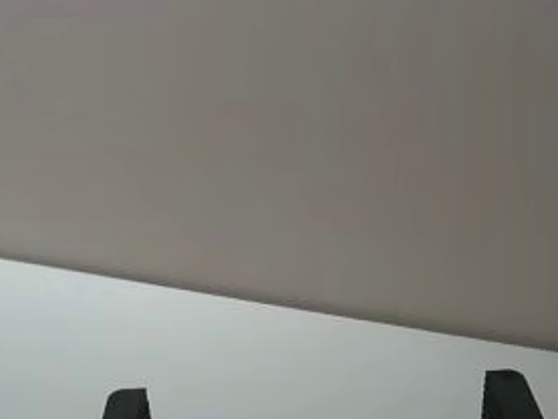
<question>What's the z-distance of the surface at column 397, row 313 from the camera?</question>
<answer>0.677 m</answer>
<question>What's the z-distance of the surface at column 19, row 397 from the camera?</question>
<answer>0.577 m</answer>
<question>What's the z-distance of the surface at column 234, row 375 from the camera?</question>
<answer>0.604 m</answer>
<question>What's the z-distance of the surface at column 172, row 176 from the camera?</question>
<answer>0.700 m</answer>
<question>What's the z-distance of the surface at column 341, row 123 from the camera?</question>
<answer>0.629 m</answer>
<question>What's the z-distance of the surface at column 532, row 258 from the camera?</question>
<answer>0.619 m</answer>
